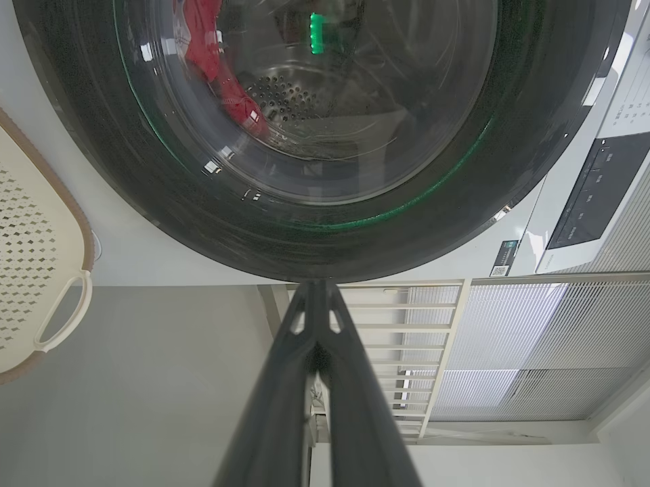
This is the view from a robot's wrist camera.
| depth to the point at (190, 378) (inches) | 39.3 |
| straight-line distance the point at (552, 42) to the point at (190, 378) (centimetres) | 111.6 |
